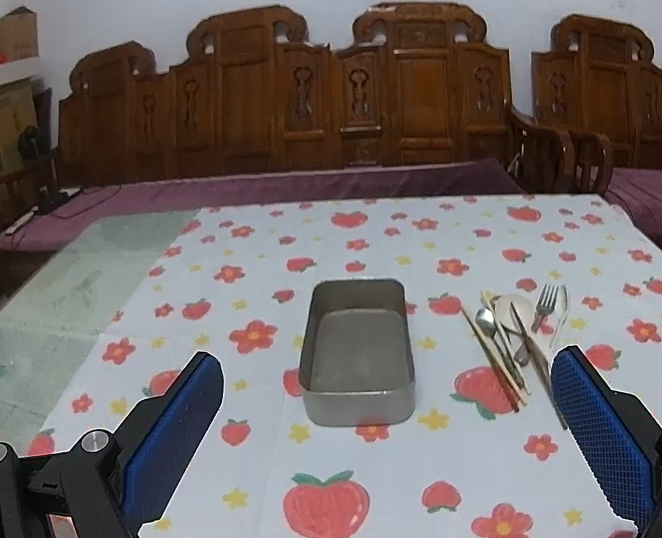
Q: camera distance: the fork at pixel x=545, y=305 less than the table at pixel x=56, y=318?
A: yes
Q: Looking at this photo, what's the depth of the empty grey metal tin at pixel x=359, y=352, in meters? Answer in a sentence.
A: Looking through the camera, the empty grey metal tin at pixel x=359, y=352 is about 0.519 meters away.
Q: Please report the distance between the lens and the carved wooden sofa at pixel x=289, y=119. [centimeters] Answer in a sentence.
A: The z-distance from the camera to the carved wooden sofa at pixel x=289, y=119 is 153.4 centimeters.
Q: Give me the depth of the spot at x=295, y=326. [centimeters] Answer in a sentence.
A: The z-distance from the camera to the spot at x=295, y=326 is 58.1 centimeters.
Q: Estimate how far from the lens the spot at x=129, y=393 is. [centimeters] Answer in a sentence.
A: The spot at x=129, y=393 has a depth from the camera of 48.1 centimeters.
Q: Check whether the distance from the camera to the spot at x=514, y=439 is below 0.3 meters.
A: no
